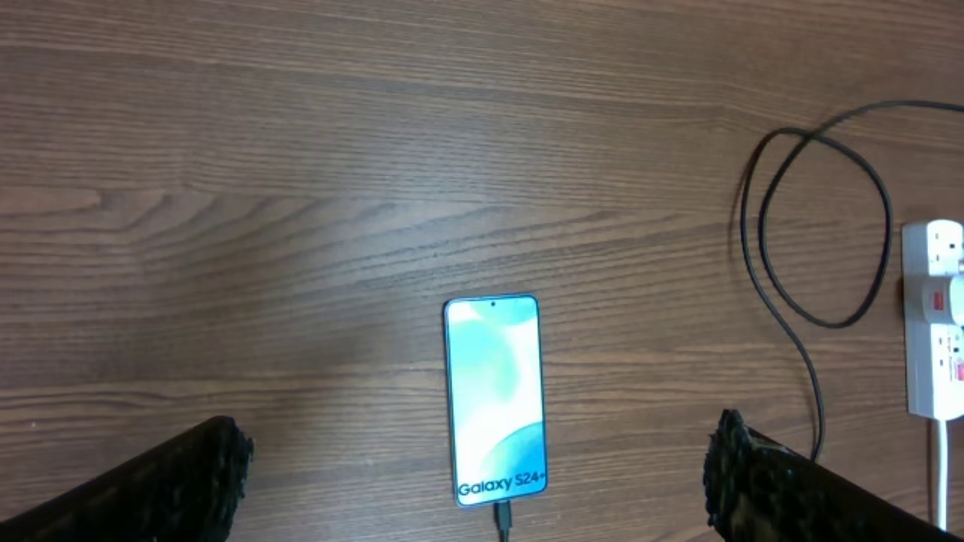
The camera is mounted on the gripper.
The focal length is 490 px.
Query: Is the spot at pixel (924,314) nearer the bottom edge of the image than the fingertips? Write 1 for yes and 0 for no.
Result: 0
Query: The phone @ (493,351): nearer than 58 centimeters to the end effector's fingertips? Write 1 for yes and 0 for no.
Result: 1
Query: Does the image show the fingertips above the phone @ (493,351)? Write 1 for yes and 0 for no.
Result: 0
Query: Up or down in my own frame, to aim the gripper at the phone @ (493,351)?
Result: down
